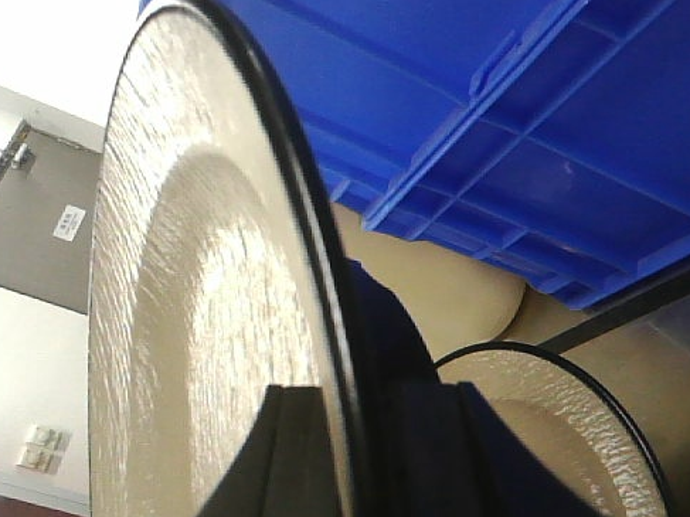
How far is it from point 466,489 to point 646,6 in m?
0.257

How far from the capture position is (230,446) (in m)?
0.189

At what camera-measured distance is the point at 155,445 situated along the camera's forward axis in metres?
0.231

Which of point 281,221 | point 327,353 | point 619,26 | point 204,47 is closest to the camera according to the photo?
point 327,353

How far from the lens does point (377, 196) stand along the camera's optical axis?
0.403 metres

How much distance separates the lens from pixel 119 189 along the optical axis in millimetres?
232

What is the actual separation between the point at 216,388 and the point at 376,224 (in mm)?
225

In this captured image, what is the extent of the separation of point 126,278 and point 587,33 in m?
0.209

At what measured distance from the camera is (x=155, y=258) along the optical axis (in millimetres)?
227

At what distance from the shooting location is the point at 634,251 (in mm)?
416

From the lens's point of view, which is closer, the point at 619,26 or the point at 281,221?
the point at 281,221

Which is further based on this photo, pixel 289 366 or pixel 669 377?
pixel 669 377

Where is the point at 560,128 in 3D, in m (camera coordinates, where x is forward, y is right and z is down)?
(0.345, 0.107, -0.065)

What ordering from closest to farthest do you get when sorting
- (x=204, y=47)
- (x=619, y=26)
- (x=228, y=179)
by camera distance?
(x=204, y=47) → (x=228, y=179) → (x=619, y=26)

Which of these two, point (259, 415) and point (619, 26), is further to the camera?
point (619, 26)

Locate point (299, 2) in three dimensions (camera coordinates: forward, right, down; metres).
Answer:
(0.313, -0.020, -0.115)

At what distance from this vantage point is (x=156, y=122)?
0.635 ft

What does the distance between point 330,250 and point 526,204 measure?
0.331 m

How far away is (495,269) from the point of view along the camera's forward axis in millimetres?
532

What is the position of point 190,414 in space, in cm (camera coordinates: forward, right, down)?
(22.2, -4.8, 4.9)

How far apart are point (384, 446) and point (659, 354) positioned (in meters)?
0.356

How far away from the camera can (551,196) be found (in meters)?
0.395
